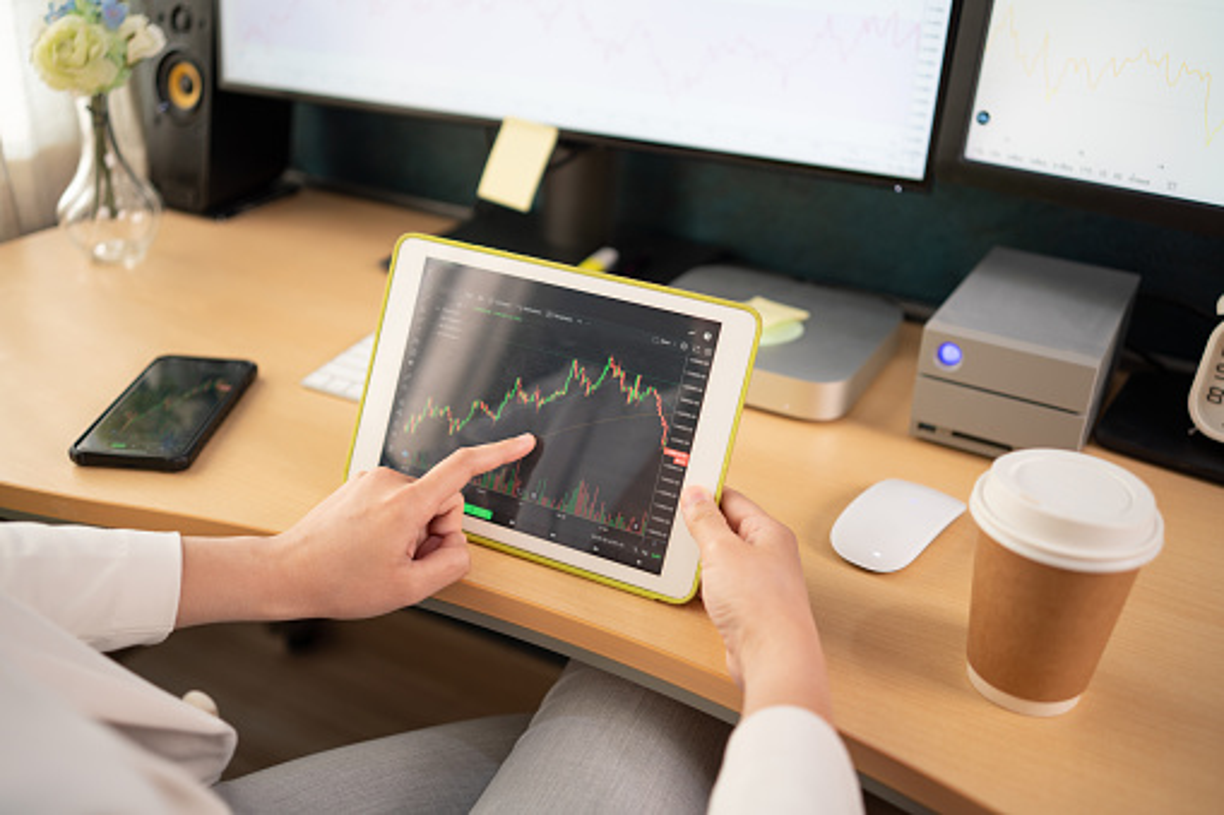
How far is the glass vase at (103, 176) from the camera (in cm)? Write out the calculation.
Opposite edges: (107, 95), (73, 241)
Actual size parallel to the image plane ≈ 16.6 cm
Size in the image = √((107 − 73)² + (241 − 95)²) = 150 px
Focal length ≈ 1050 px
Distance from the camera = focal length × actual size / size in the image = 1050 × 16.6 / 150 = 116.2 cm
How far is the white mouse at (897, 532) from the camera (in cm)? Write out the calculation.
Opposite edges: (850, 564), (929, 487)
Actual size parallel to the image plane ≈ 8.3 cm
Size in the image = √((929 − 850)² + (564 − 487)²) = 110 px
Distance from the camera = focal length × actual size / size in the image = 1050 × 8.3 / 110 = 79.2 cm
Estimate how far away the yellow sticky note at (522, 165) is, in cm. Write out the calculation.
Opposite edges: (533, 122), (502, 206)
Actual size parallel to the image plane ≈ 9.4 cm
Size in the image = √((533 − 502)² + (206 − 122)²) = 90 px
Distance from the camera = focal length × actual size / size in the image = 1050 × 9.4 / 90 = 109.7 cm
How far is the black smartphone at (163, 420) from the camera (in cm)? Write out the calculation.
Opposite edges: (71, 460), (256, 365)
Actual size parallel to the image plane ≈ 17.5 cm
Size in the image = √((256 − 71)² + (460 − 365)²) = 208 px
Distance from the camera = focal length × actual size / size in the image = 1050 × 17.5 / 208 = 88.3 cm
